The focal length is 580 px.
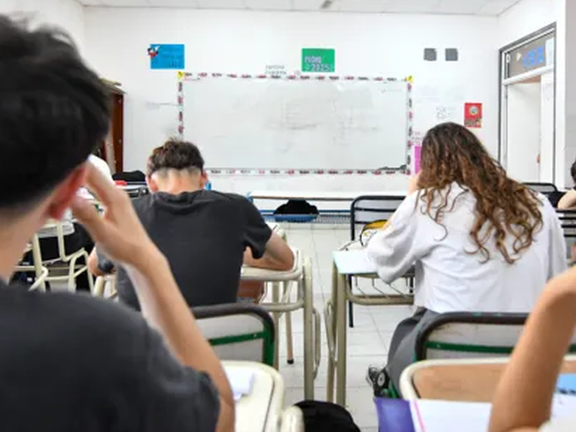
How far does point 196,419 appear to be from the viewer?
1.85ft

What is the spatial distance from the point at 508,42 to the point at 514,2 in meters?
0.47

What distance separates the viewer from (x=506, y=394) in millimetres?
688

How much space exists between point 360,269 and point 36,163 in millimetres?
1618

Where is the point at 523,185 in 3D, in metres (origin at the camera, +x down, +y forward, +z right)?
(-0.10, 1.82, 0.74)

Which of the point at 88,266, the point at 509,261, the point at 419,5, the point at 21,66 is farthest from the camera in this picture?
the point at 419,5

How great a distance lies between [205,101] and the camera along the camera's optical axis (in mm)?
7167

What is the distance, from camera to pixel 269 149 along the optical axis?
7252 millimetres

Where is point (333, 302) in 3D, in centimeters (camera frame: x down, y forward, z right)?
(37, 251, 20)

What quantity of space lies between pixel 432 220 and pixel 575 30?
4933 millimetres

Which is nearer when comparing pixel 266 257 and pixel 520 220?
pixel 520 220

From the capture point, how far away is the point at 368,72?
722 cm

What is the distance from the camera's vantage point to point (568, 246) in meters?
4.03

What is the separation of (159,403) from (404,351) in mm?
1223

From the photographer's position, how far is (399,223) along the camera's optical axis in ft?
6.08

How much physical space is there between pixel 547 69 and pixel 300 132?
2871 mm

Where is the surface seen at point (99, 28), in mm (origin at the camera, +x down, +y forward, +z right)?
(-2325, 7175, -2330)

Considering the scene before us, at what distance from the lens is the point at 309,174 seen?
288 inches

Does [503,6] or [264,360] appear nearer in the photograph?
[264,360]

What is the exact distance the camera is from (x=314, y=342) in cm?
291

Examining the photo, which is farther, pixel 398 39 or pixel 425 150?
pixel 398 39

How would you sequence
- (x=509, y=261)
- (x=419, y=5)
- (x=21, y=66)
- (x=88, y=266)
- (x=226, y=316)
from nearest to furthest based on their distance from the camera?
(x=21, y=66)
(x=226, y=316)
(x=509, y=261)
(x=88, y=266)
(x=419, y=5)

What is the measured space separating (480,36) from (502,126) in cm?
118
